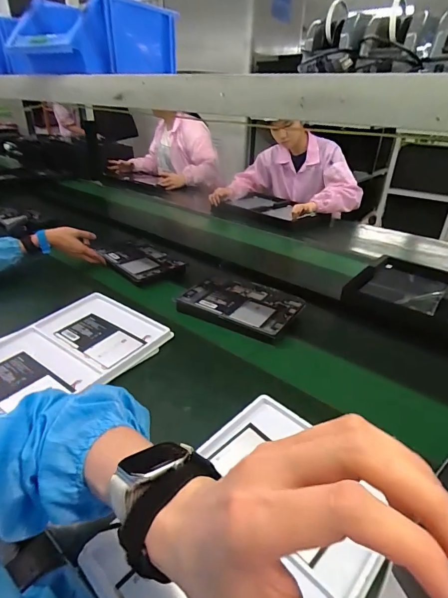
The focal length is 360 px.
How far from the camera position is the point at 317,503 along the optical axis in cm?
13.2

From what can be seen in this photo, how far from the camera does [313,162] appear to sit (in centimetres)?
162.7

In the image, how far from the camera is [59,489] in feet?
0.963

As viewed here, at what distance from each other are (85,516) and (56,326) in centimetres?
50.9

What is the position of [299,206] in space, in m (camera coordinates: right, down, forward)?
(0.293, -0.361, 1.409)

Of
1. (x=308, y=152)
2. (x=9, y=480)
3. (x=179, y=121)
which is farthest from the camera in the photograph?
(x=179, y=121)

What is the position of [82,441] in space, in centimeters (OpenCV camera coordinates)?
(-11.9, 11.9, 30.2)

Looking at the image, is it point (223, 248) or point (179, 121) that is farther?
point (179, 121)

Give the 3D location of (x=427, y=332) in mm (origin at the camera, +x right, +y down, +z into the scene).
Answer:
(438, 71, 776)

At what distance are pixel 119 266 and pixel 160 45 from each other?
60.1cm

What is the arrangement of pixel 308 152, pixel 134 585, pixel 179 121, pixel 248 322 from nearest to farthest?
pixel 134 585 → pixel 248 322 → pixel 308 152 → pixel 179 121

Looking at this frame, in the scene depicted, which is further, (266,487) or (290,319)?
(290,319)

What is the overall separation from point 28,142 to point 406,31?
2439 mm

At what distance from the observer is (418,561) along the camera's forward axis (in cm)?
12.0

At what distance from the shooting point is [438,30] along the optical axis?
0.698 m

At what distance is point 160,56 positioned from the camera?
101.1 centimetres

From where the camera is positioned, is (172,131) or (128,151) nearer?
(172,131)

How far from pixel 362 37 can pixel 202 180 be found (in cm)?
136.9

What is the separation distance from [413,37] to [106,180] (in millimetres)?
1678

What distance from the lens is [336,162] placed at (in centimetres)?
152.8

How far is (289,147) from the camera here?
1629 mm

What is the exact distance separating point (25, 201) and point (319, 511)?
174.1 centimetres

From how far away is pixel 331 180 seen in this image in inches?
60.62
